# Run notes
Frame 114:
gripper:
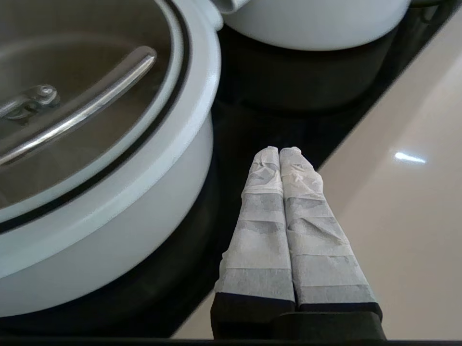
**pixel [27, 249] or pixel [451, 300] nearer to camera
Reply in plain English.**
Between pixel [27, 249] and pixel [451, 300], the one that comes first in depth is pixel [27, 249].

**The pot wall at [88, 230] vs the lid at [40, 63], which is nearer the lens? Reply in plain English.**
From the camera's viewpoint, the closer of the pot wall at [88, 230] and the lid at [40, 63] is the pot wall.

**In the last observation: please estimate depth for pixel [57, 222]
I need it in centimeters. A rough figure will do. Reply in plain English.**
The photo places pixel [57, 222] at a depth of 17 centimetres.

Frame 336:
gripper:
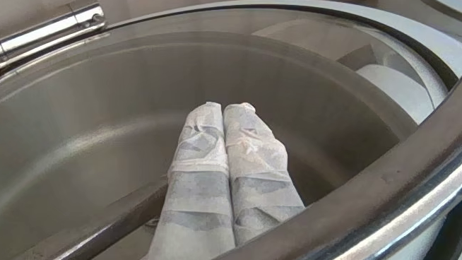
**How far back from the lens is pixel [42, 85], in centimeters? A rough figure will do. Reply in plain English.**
Pixel [42, 85] is at a depth of 34 centimetres.

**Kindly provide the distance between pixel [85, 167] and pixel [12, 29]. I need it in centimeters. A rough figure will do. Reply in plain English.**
The distance of pixel [85, 167] from pixel [12, 29] is about 13 centimetres.

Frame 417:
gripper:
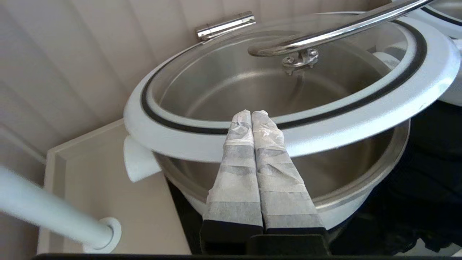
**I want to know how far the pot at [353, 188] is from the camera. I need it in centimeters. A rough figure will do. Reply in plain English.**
The camera sees the pot at [353, 188] at a depth of 21 centimetres.

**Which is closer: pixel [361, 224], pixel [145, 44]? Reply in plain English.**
Checking pixel [361, 224] against pixel [145, 44], the one with less depth is pixel [361, 224].

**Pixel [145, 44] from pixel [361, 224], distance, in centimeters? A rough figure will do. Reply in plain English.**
From pixel [145, 44] to pixel [361, 224] it is 46 centimetres.

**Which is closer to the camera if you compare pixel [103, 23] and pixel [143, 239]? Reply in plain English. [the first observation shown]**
For pixel [103, 23] versus pixel [143, 239], closer to the camera is pixel [143, 239].

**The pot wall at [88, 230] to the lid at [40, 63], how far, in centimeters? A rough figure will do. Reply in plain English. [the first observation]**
Between the pot wall at [88, 230] and the lid at [40, 63], the distance is 29 centimetres.

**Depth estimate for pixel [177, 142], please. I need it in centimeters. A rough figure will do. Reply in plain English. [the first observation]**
The range from the camera to pixel [177, 142] is 20 centimetres.

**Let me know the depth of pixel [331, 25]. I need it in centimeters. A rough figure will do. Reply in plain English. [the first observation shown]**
The photo places pixel [331, 25] at a depth of 39 centimetres.

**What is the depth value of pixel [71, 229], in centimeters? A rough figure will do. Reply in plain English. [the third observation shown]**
The camera is separated from pixel [71, 229] by 28 centimetres.

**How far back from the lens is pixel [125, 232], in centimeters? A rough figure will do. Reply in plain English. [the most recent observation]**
The depth of pixel [125, 232] is 33 centimetres.

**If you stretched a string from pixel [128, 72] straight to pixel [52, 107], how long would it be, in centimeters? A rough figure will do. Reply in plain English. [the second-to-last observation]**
distance from pixel [128, 72] to pixel [52, 107] is roughly 7 centimetres

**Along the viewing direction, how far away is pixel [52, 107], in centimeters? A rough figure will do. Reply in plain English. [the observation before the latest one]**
The distance between the lens and pixel [52, 107] is 35 centimetres.

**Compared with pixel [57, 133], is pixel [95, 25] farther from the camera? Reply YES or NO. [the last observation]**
NO

